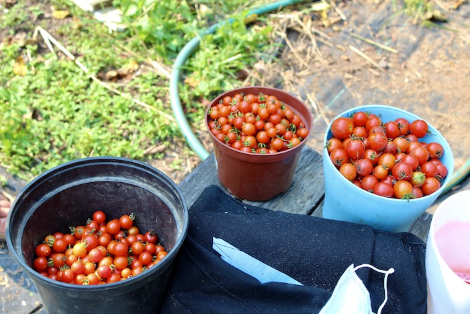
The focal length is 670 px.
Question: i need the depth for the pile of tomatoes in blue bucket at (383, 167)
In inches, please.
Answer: ~34.9 inches

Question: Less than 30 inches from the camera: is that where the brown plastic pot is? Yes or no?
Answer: no

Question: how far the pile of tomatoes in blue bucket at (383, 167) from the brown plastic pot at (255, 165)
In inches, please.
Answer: ~7.4 inches

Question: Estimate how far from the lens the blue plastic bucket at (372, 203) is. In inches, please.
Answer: ~34.4 inches

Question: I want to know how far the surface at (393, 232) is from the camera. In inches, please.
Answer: ~35.9 inches

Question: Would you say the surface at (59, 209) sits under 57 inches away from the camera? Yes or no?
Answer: yes

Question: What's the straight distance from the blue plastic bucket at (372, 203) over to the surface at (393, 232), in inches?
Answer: ~2.7 inches

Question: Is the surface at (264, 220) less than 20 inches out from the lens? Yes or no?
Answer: no

